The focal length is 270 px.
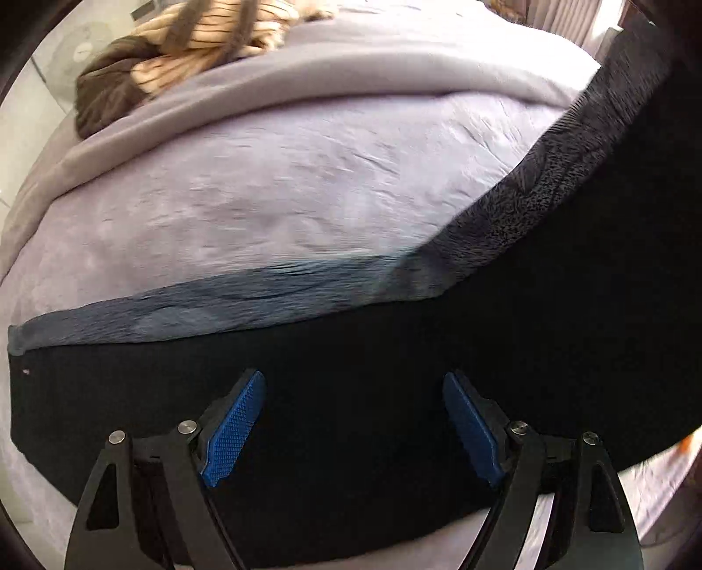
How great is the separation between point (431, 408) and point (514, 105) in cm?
27.4

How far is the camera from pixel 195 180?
0.607ft

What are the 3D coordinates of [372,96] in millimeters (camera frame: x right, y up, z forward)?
(21, 191, 201)

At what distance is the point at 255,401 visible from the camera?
109mm

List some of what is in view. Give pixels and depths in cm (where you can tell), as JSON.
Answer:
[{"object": "brown striped garment", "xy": [184, 48]}, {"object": "pants", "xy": [351, 395]}, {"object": "bed", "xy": [285, 184], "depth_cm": 17.8}]

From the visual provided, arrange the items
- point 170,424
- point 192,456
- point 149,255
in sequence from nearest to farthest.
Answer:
1. point 192,456
2. point 170,424
3. point 149,255

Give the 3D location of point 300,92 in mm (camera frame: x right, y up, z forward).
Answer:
(-46, 190, 191)

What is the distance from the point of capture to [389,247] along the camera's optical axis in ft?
0.56

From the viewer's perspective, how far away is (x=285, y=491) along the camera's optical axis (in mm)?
101

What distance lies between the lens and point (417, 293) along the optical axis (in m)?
0.17

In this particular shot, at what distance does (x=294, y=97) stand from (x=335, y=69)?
47 mm

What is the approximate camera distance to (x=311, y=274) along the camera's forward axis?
0.542 feet

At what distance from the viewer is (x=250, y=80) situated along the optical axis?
0.18m

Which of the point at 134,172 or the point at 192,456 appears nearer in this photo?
the point at 192,456

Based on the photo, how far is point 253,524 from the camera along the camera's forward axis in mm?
90

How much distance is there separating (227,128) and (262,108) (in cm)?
3.9

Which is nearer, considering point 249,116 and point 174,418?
point 174,418

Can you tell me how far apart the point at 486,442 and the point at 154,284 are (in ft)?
0.73
